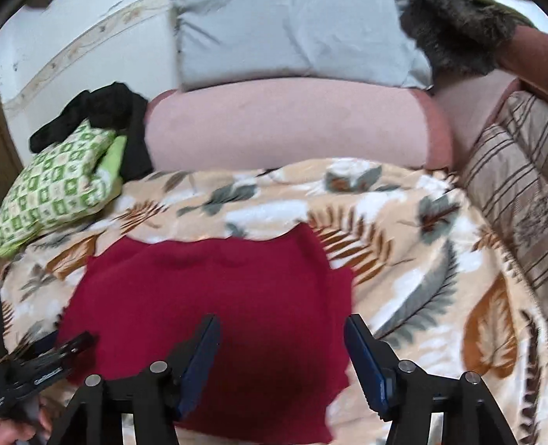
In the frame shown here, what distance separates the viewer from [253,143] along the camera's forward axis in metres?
0.463

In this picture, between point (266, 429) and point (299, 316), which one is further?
point (299, 316)

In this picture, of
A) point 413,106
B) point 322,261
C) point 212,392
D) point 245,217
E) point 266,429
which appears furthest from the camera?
point 413,106

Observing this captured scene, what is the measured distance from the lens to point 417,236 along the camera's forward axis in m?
0.332

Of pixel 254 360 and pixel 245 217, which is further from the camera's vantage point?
pixel 245 217

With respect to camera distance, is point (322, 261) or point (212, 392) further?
point (322, 261)

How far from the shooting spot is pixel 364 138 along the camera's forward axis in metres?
0.441

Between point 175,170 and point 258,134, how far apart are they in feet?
0.629

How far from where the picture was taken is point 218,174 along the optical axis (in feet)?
1.577

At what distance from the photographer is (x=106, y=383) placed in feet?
0.181

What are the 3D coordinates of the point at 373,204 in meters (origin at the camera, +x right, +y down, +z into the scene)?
(0.166, -0.033, 0.382)

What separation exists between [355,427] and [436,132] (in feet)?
1.876

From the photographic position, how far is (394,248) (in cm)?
32.2

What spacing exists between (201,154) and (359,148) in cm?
31.8

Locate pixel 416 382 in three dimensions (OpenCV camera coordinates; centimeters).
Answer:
(4.8, 5.1, 5.6)

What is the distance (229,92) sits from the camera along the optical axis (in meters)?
0.477

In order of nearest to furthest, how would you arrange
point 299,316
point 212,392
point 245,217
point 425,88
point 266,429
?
point 266,429 → point 212,392 → point 299,316 → point 245,217 → point 425,88

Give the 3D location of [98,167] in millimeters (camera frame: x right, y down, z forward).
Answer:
(-409, -145, 448)

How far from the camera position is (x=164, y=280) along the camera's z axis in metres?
0.285

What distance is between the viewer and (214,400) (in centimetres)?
18.1

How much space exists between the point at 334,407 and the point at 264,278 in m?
0.170

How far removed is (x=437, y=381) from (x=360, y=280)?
241mm

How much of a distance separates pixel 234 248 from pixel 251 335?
13.2 cm
